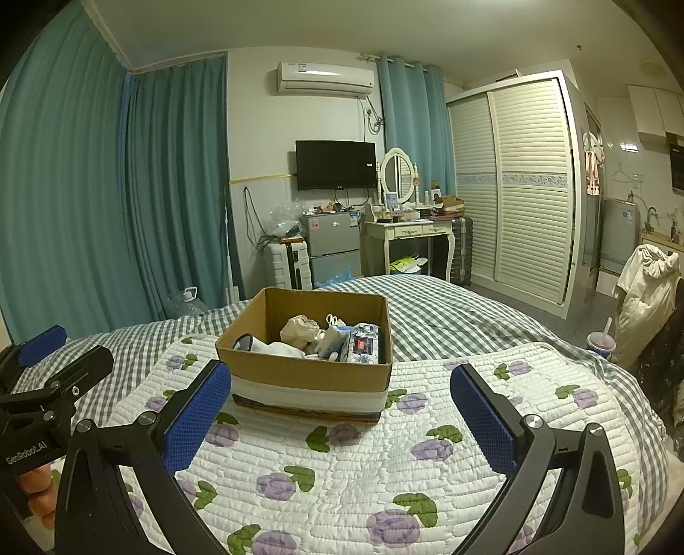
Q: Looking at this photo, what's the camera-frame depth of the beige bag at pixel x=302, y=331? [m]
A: 0.422
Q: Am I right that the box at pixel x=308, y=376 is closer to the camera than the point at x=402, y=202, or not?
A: yes
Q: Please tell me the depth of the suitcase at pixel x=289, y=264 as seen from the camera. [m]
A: 1.789
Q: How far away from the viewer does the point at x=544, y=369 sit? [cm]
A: 31.0
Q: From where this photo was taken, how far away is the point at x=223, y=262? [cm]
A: 200.3
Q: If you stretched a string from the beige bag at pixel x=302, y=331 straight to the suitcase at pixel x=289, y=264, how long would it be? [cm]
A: 141.4
